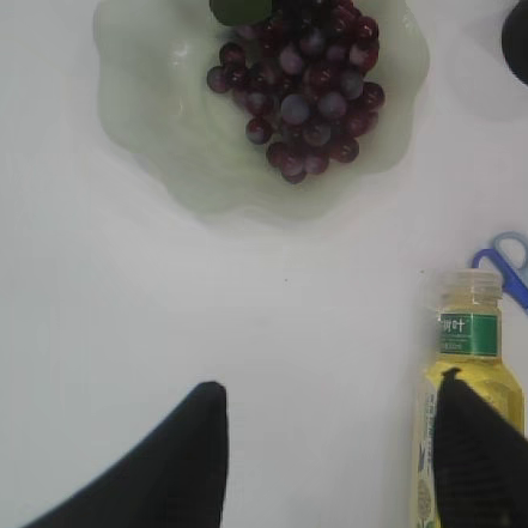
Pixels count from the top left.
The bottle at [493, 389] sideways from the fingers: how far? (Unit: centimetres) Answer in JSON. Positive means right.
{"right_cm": 10.7}
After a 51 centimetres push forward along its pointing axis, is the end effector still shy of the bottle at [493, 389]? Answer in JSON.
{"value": false}
